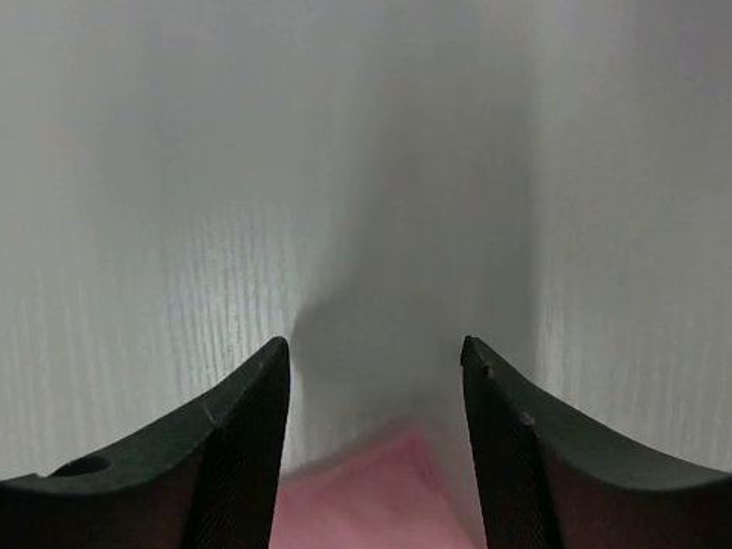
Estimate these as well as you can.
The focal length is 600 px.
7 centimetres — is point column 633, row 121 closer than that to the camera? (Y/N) N
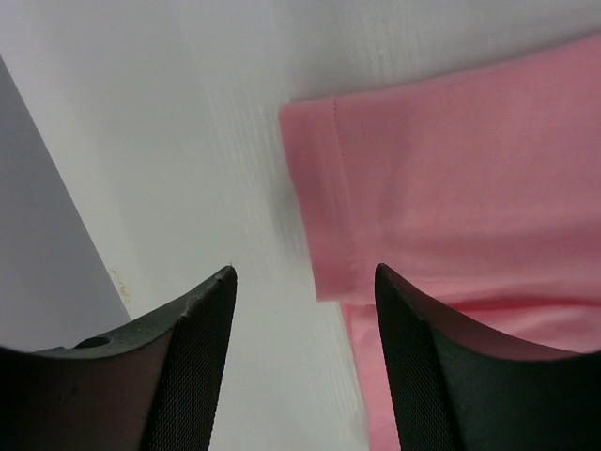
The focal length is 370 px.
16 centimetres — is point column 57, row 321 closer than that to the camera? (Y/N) N
